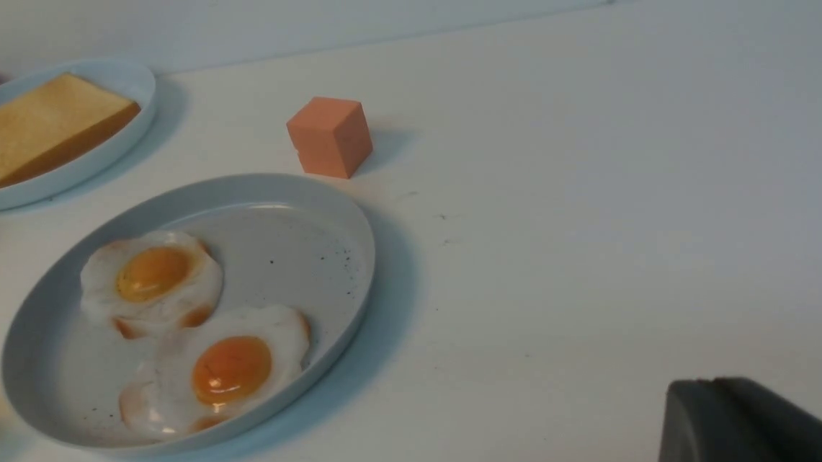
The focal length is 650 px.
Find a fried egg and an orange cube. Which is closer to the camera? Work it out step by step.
Fried egg: pixel (151, 278), depth ≈ 36.7 cm
Orange cube: pixel (327, 128), depth ≈ 42.5 cm
Comparison: 36.7 < 42.5
Answer: fried egg
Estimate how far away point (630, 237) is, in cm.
37.1
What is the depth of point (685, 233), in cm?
36.7
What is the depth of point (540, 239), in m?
0.379
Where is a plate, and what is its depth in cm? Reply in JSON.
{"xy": [279, 224], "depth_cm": 41.0}
